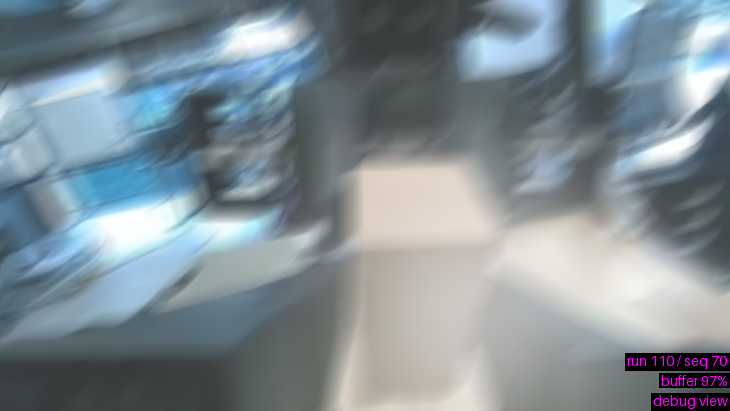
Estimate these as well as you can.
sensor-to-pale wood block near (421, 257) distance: 0.08 m
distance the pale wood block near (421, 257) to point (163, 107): 4.63 m
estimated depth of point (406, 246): 0.07 m
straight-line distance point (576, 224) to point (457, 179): 0.56 m
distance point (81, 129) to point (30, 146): 0.52 m
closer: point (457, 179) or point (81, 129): point (457, 179)
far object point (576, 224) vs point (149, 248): point (149, 248)
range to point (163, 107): 3.98 m
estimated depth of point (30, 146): 3.80 m
